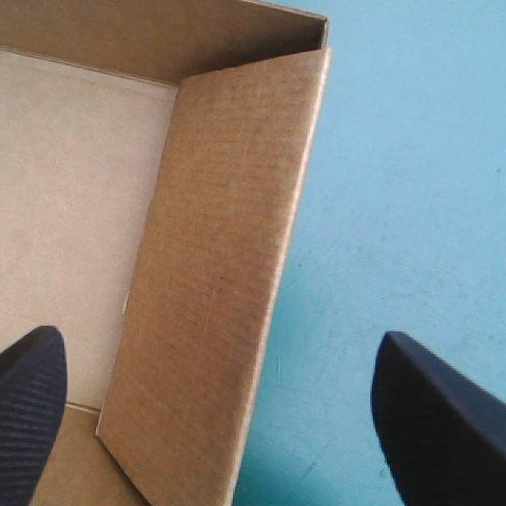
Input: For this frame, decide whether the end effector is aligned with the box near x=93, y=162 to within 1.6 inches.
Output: no
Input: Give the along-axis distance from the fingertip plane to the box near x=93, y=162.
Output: 17.7 centimeters.
